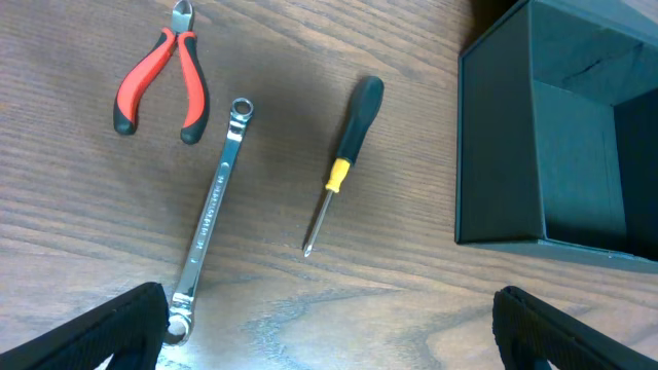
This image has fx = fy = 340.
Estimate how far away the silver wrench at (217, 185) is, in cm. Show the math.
Physical size ≈ 16.7 cm
Endpoints: (173, 344), (242, 98)
Size in pixels = √((242 − 173)² + (344 − 98)²) = 255 px
Distance = focal length × physical size ÷ size in pixels = 340 × 16.7 ÷ 255 = 22.3 cm
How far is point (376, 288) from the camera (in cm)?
24.6
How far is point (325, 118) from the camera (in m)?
0.263
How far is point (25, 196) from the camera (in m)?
0.197
